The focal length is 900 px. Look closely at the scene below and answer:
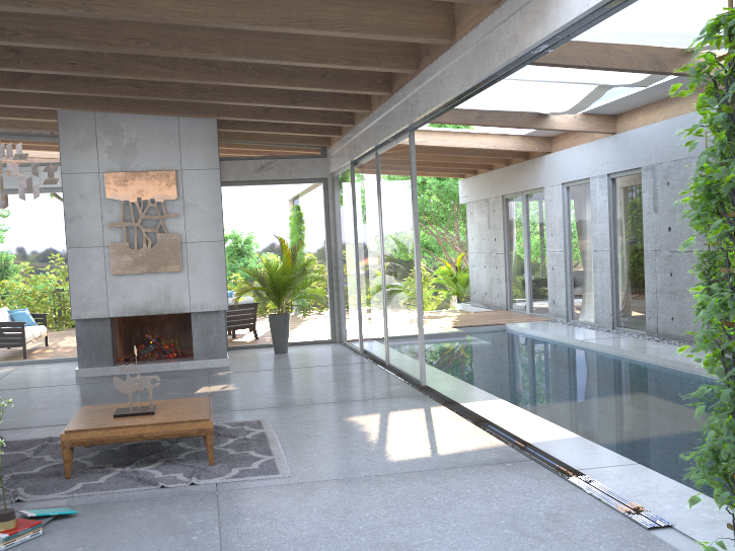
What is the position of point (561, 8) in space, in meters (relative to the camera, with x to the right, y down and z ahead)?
(1.11, -1.54, 5.22)

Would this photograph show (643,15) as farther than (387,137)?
No

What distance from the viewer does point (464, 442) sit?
22.4 feet

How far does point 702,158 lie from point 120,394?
26.4 feet

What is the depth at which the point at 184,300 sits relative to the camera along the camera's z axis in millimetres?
12121

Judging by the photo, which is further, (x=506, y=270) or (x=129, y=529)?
(x=506, y=270)

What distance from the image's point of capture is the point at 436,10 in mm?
7229

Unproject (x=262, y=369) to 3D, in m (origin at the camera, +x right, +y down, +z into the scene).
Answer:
(-1.38, 1.23, 11.78)

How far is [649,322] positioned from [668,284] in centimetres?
82

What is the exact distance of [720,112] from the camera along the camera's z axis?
3544 millimetres

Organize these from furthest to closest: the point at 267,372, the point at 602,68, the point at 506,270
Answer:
the point at 506,270
the point at 267,372
the point at 602,68

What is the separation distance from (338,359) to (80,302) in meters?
3.51

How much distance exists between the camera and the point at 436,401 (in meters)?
8.72

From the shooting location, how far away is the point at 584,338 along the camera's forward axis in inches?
522

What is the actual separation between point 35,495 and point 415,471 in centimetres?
249

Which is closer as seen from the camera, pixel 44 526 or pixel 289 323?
pixel 44 526

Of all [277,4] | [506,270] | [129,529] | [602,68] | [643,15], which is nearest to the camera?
[129,529]

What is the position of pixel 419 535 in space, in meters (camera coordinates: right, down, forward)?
(0.27, 1.36, 4.67)

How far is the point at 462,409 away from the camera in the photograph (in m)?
8.13

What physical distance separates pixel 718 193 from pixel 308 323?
11.2m

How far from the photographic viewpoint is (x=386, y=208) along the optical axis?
1097cm

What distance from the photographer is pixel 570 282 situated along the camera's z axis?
1602 centimetres

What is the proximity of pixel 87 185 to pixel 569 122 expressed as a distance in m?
7.18
